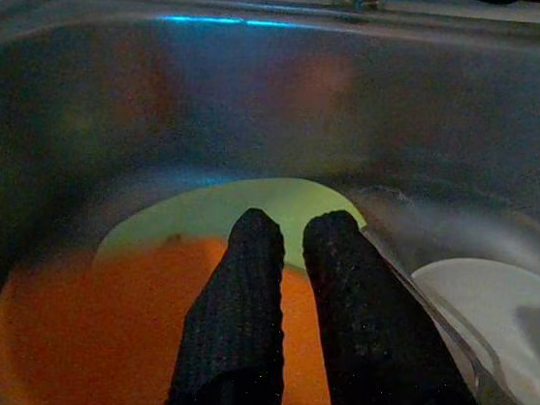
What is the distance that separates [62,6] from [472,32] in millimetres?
313

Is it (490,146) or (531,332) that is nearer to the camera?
(531,332)

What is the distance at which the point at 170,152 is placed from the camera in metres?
0.346

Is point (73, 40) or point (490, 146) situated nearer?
point (73, 40)

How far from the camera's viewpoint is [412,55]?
0.291 metres

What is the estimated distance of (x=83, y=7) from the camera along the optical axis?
293 millimetres

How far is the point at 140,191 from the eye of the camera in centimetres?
34.5

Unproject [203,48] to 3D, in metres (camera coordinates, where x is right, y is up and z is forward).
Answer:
(-0.053, 0.122, 0.305)

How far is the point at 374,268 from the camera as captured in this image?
0.242 feet

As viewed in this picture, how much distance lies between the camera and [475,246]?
1.103ft

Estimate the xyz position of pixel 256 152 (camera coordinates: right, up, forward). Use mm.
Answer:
(-13, 45, 355)

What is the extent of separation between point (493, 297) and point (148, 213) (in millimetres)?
285

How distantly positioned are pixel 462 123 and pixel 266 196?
0.176m

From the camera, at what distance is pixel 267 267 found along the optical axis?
0.249 feet

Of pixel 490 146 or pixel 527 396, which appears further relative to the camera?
pixel 490 146

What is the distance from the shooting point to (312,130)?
338 mm

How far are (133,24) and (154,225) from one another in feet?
0.520

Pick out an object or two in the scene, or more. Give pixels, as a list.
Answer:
- orange plate (104, 335)
- light green plate (210, 214)
